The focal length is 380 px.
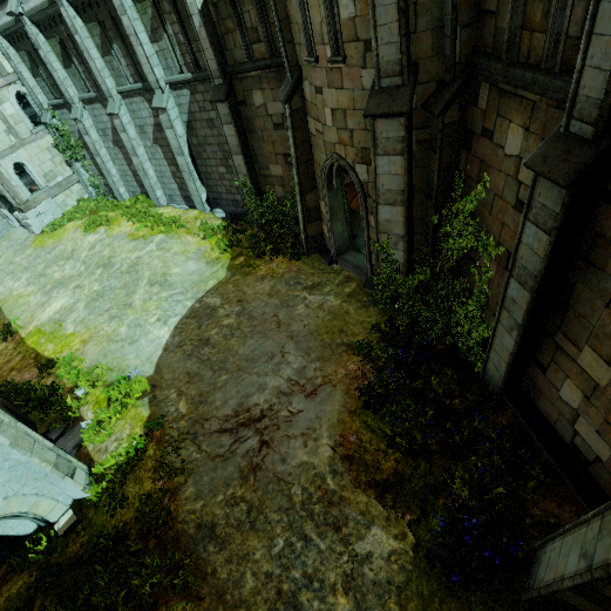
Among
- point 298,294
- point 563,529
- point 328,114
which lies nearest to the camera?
point 563,529

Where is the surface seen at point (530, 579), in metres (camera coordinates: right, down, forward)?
(3.66, 4.50, 6.15)

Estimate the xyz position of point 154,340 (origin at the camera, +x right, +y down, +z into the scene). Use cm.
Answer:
(-526, 124, 1258)

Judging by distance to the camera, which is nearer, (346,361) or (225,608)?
(225,608)

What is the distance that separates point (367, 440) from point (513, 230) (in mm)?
5290

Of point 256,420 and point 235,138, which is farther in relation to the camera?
point 235,138

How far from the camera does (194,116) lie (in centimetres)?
1605

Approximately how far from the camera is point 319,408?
9451mm

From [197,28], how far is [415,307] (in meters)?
11.7

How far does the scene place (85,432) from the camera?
9.95 m

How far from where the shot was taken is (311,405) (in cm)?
958

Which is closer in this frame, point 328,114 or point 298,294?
point 328,114

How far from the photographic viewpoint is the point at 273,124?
46.7 ft

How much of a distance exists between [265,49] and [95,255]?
40.3 feet

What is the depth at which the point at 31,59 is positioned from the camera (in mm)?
19666

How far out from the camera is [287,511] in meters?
7.76

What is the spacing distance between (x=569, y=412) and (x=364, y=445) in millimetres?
3958

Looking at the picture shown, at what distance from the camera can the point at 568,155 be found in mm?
5337

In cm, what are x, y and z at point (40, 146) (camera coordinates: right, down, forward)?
(-1606, -958, 2218)

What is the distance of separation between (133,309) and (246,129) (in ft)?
27.1

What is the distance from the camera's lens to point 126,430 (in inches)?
386

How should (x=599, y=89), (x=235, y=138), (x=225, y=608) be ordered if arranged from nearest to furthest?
(x=599, y=89) → (x=225, y=608) → (x=235, y=138)

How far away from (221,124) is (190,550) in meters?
14.2
